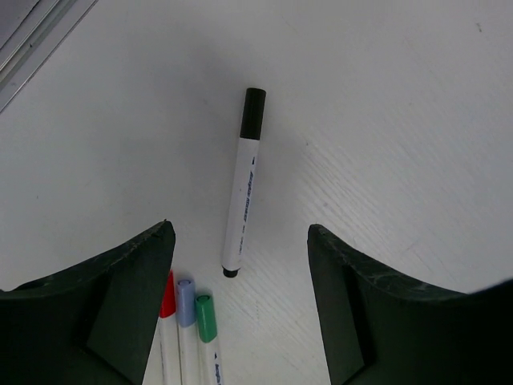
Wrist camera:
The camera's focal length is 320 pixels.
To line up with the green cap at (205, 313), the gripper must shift left.
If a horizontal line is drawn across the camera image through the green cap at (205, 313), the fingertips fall above it.
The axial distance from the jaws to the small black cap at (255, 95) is 8 cm.
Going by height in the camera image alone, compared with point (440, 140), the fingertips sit lower.
